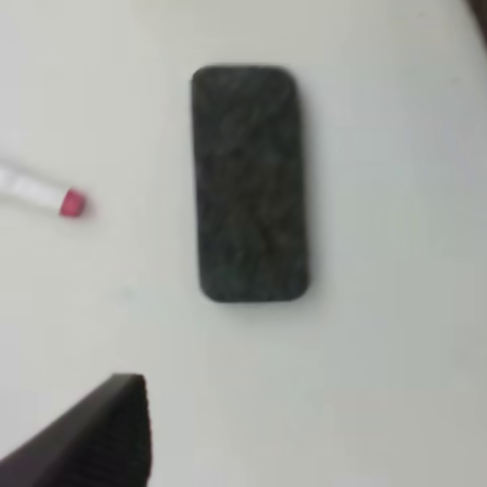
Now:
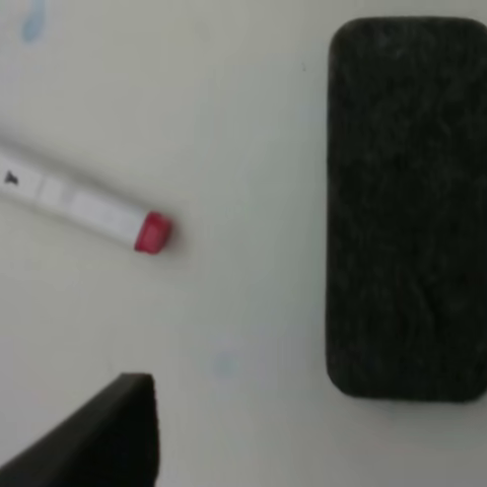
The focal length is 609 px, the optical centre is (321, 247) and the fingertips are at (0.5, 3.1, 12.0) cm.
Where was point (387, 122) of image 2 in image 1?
[230, 128]
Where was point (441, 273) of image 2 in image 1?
[271, 220]
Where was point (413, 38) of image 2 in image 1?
[243, 77]
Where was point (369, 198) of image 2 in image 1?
[221, 176]
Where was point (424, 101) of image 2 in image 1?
[253, 115]
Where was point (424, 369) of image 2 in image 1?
[264, 282]
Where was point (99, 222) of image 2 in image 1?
[34, 197]
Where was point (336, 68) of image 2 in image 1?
[195, 95]
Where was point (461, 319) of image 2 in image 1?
[285, 248]
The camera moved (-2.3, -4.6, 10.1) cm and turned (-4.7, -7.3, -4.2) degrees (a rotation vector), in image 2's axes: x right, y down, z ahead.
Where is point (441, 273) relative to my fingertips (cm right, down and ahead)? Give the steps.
Match in image 1: (271, 220)
Lens distortion: small
Without the rotation = (271, 220) rotated by (4.7, 7.3, 4.2) degrees = (353, 169)
Disparity in y = 169 − 273 = -104 px
Pixels from centre = 169 − 247 = -78 px
Depth = (focal length × move down − pixels from centre × move ahead) ÷ disparity = (609 × (-4.6) − (-78) × 10.1) ÷ (-104) = (-2801.4 − (-787.8)) ÷ (-104) = -2013.6 ÷ (-104) = 19.4 cm
Right of the camera = (x − centre x) × depth ÷ focal length = (441 − 321) × 19.4 ÷ 609 = 3.8 cm
Down from the camera = (y − centre y) × depth ÷ focal length = (273 − 247) × 19.4 ÷ 609 = 0.8 cm
From the fingertips = (right, down, depth) − fingertips = (3.8, 0.8, 19.4) − (0.5, 3.1, 12.0) = (3.3, -2.3, 7.4) cm
Would the fingertips close on that exact spot? no
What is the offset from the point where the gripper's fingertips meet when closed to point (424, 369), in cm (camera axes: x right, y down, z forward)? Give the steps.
Match in image 1: (264, 282)
Lens distortion: small
Without the rotation = (264, 282) rotated by (4.7, 7.3, 4.2) degrees = (341, 231)
Disparity in y = 231 − 369 = -138 px
Pixels from centre = 231 − 247 = -16 px
Depth = (focal length × move down − pixels from centre × move ahead) ÷ disparity = (609 × (-4.6) − (-16) × 10.1) ÷ (-138) = (-2801.4 − (-161.6)) ÷ (-138) = -2639.8 ÷ (-138) = 19.1 cm
Right of the camera = (x − centre x) × depth ÷ focal length = (424 − 321) × 19.1 ÷ 609 = 3.2 cm
Down from the camera = (y − centre y) × depth ÷ focal length = (369 − 247) × 19.1 ÷ 609 = 3.8 cm
From the fingertips = (right, down, depth) − fingertips = (3.2, 3.8, 19.1) − (0.5, 3.1, 12.0) = (2.7, 0.7, 7.1) cm
Would the fingertips close on that exact spot? no
